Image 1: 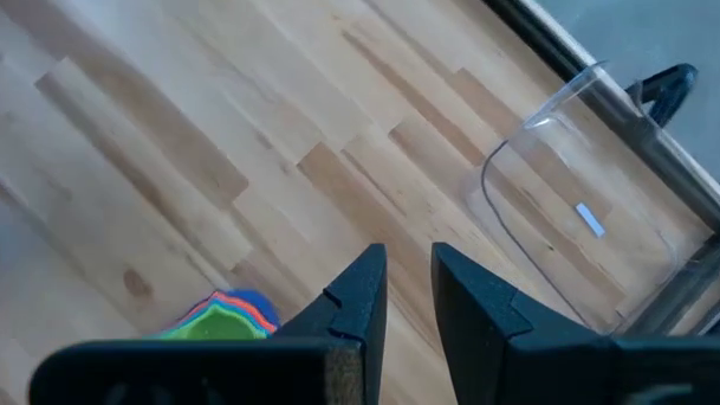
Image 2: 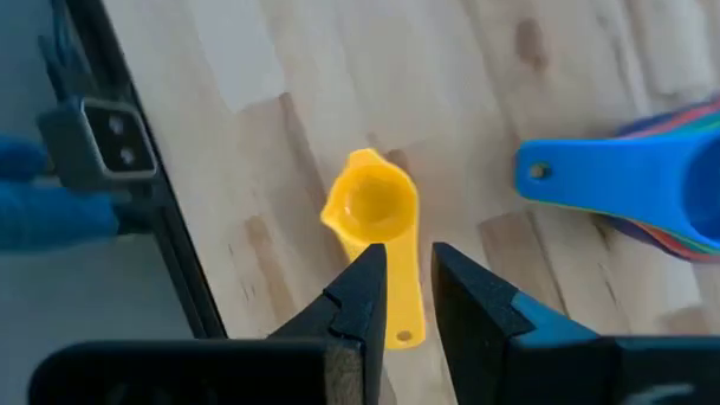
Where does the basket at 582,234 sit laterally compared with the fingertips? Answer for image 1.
It comes to 214 mm to the right.
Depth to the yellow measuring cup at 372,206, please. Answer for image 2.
I'd say 242 mm.
